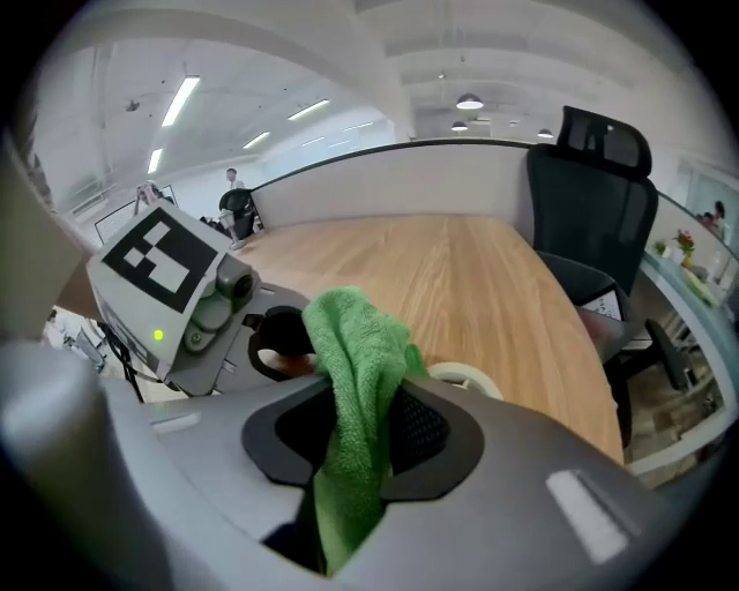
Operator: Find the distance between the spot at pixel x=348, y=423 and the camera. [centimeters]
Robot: 7.7 centimeters
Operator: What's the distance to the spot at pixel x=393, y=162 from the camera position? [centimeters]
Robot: 53.1 centimeters
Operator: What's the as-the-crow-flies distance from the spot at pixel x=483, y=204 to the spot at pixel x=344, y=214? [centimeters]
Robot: 54.5 centimeters
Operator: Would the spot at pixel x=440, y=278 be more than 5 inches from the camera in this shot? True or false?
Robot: true
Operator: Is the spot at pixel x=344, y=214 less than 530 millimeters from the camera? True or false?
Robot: false
